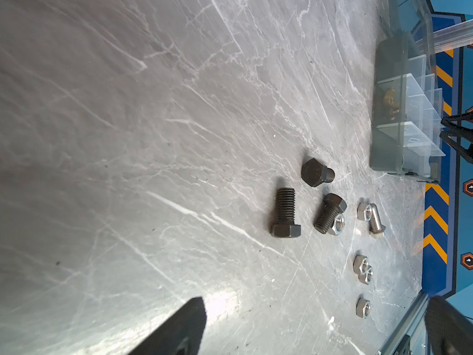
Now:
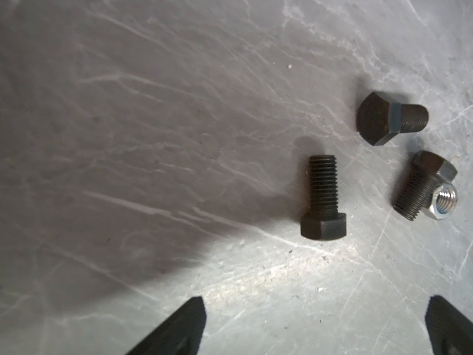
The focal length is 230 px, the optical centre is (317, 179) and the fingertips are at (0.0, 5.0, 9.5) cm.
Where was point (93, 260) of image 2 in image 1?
[138, 245]
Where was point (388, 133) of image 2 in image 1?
[321, 180]
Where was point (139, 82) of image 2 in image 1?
[199, 127]
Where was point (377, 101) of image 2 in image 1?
[316, 163]
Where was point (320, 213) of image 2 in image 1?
[286, 222]
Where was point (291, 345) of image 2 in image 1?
[251, 326]
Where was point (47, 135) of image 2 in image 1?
[136, 148]
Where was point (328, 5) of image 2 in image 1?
[294, 109]
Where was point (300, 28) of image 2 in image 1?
[281, 117]
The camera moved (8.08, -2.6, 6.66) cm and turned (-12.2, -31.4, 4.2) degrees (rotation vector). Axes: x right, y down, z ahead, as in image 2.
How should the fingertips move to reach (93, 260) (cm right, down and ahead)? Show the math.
In image 1: (138, 245)
Lens distortion: small
Corrected for the turn = (138, 245) rotated by (12.2, 31.4, -4.2) degrees = (296, 191)
Disparity in x = 296 - 93 = 203 px
Pixels from centre = 296 - 317 = -21 px
Depth = (focal length * move right - pixels from centre * move ahead) / disparity = (230 * 8.08 - (-21) * 6.66) / 203 = (1858.4 - (-139.86)) / 203 = 1998.26 / 203 = 9.8 cm
Right of the camera ~ -9.6 cm
Down from the camera ~ 3.3 cm
Offset = (right, down, depth) - fingertips = (-9.6, 3.3, 9.8) - (0.0, 5.0, 9.5) = (-9.6, -1.7, 0.3) cm
If I closed now, would that point be between the fingertips? no
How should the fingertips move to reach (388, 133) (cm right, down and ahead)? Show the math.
In image 1: (321, 180)
Lens distortion: small
Corrected for the turn = (321, 180) rotated by (12.2, 31.4, -4.2) degrees = (463, 119)
Disparity in x = 463 - 388 = 75 px
Pixels from centre = 463 - 317 = 146 px
Depth = (focal length * move right - pixels from centre * move ahead) / disparity = (230 * 8.08 - 146 * 6.66) / 75 = (1858.4 - 972.36) / 75 = 886.04 / 75 = 11.8 cm
Right of the camera ~ 3.7 cm
Down from the camera ~ -2.2 cm
Offset = (right, down, depth) - fingertips = (3.7, -2.2, 11.8) - (0.0, 5.0, 9.5) = (3.7, -7.2, 2.3) cm
If I closed now, would that point be between the fingertips? no
